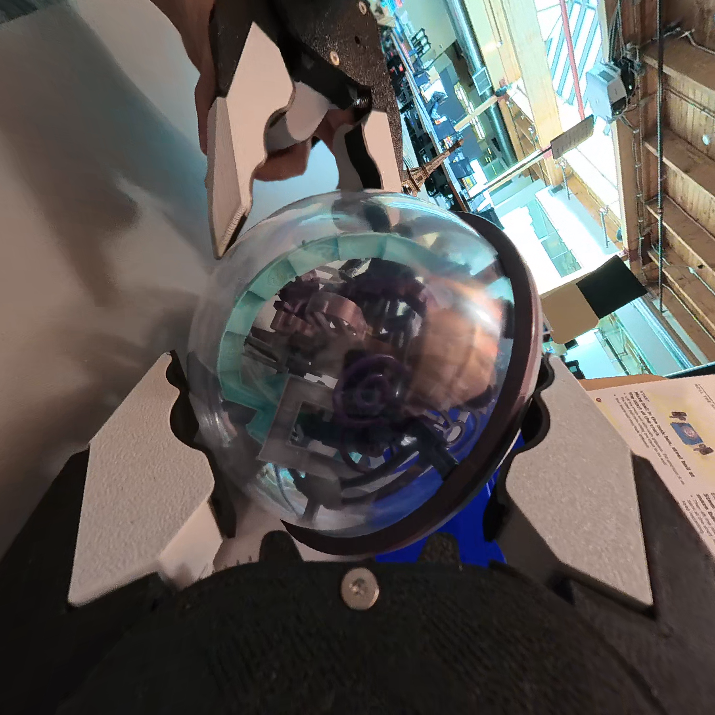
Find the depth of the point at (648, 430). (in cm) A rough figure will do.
The depth is 39 centimeters.
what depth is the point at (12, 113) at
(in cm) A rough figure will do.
About 16 centimeters.
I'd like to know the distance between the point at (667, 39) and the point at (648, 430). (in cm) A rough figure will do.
They're about 633 centimeters apart.
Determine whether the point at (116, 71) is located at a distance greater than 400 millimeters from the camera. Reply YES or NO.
NO
